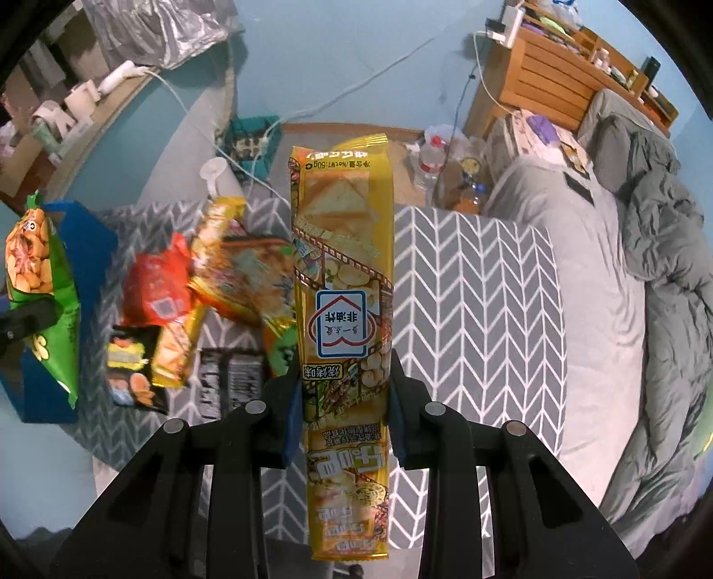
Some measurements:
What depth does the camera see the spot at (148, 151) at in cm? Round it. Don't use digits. sixty-five centimetres
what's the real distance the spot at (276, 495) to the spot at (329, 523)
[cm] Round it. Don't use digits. seventeen centimetres
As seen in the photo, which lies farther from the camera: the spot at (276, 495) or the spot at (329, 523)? the spot at (276, 495)
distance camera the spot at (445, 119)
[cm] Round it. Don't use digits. one hundred eight centimetres
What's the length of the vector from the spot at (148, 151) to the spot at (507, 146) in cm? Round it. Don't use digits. one hundred twenty-three centimetres
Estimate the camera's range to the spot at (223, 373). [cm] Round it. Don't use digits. twenty-three centimetres
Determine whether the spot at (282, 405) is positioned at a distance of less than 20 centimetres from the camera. yep
